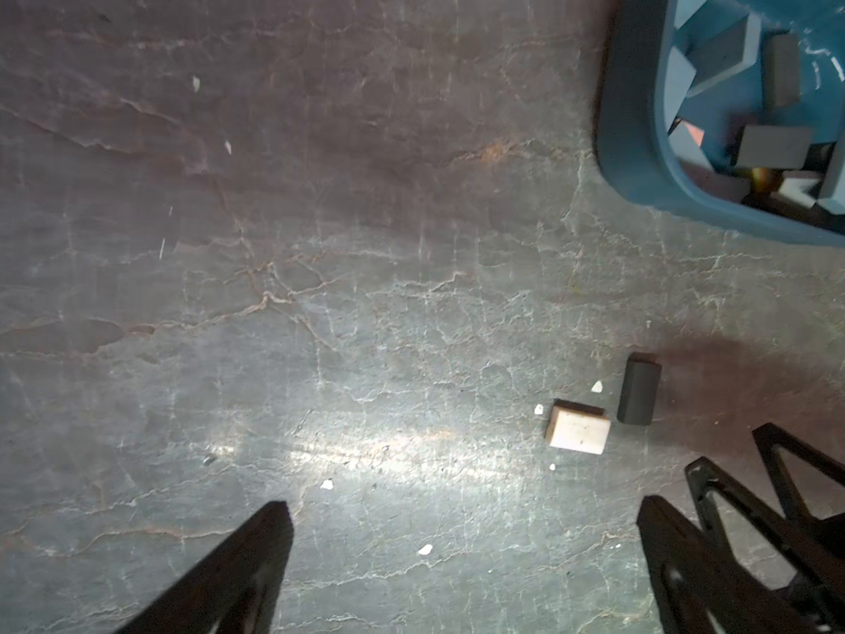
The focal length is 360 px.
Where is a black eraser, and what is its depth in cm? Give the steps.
Position in the image: (642, 375)
Edge pixels: (632, 424), (645, 357)
Apparent size = √((645 − 632)² + (424 − 357)²) = 68 px
True size ≈ 4.8 cm
Depth = focal length × true size / apparent size = 360 × 4.8 / 68 = 25.4 cm
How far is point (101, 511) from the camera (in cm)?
18.4
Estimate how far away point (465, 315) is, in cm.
22.7
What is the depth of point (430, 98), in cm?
20.5
